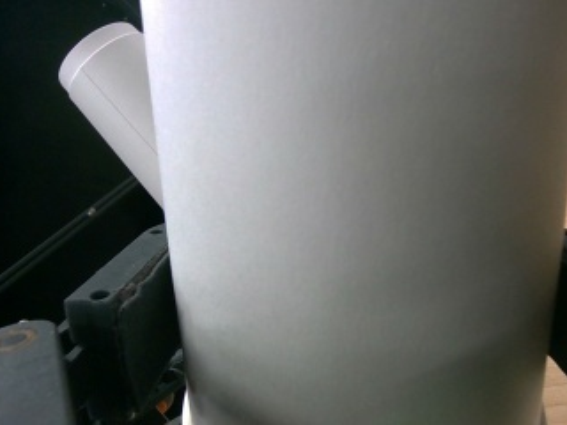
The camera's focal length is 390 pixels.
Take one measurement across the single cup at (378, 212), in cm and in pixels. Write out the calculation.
Actual span ≈ 6.8 cm
Opposite edges: (165, 212), (564, 212)
Span in the image = 564 − 165 = 399 px
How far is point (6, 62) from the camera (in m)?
1.10
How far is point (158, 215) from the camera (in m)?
1.46
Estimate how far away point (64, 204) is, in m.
1.23
